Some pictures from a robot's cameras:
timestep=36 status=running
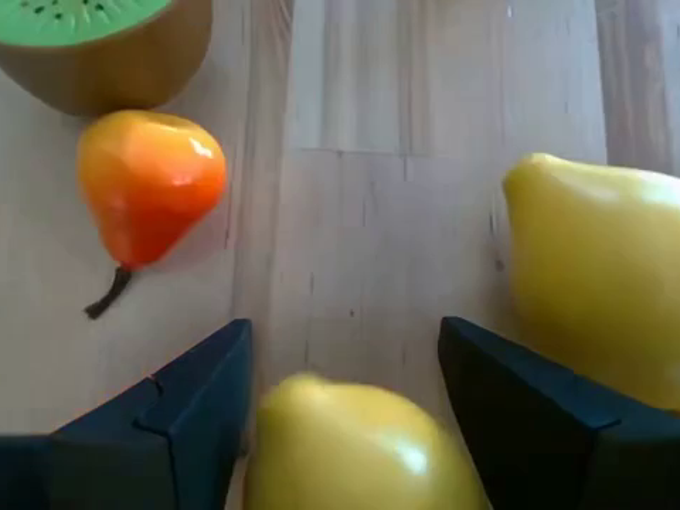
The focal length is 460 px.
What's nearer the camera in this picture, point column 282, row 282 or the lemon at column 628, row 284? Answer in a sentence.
Pretty sure it's the lemon at column 628, row 284.

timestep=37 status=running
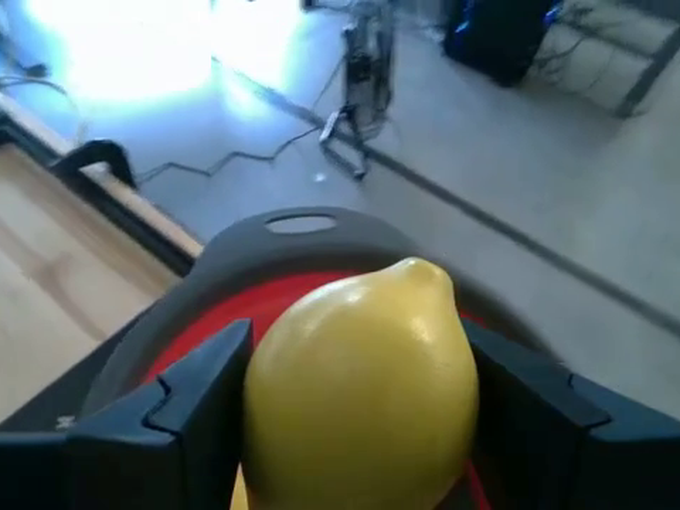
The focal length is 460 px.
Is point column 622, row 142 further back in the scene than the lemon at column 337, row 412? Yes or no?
yes

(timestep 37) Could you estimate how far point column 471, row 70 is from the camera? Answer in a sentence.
The camera is 2.579 m from point column 471, row 70.

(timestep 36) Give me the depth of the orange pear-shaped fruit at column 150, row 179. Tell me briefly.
0.090 m, roughly.

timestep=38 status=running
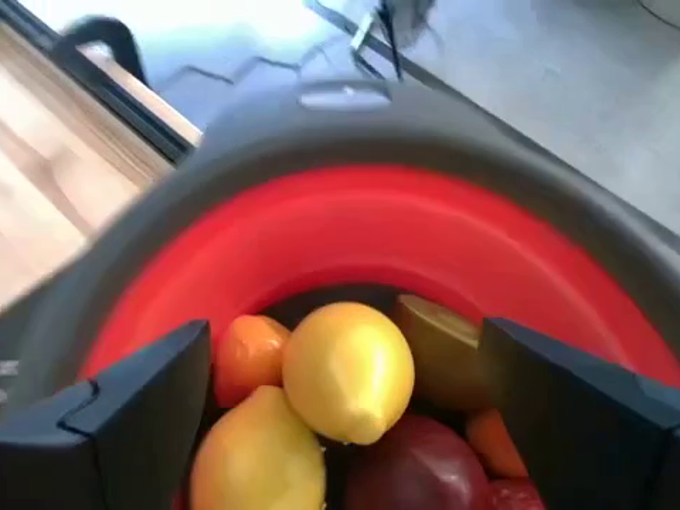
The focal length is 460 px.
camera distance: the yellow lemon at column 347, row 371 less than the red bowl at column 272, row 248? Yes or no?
yes

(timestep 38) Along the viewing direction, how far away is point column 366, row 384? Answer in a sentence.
It's about 0.131 m away.

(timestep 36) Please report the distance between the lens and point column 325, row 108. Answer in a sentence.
Its depth is about 0.123 m.

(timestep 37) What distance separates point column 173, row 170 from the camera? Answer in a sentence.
It's roughly 1.761 m from the lens.

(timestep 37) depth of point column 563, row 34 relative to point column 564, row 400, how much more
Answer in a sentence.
Point column 563, row 34 is farther by 2.603 m.

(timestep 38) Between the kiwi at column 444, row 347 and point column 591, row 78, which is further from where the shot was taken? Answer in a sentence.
The farther one is point column 591, row 78.

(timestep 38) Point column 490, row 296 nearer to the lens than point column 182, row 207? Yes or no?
no

